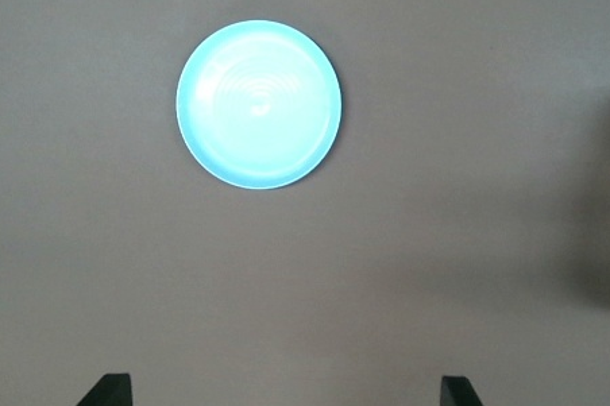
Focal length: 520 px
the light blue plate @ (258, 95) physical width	18.3 cm
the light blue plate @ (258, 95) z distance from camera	59.0 cm
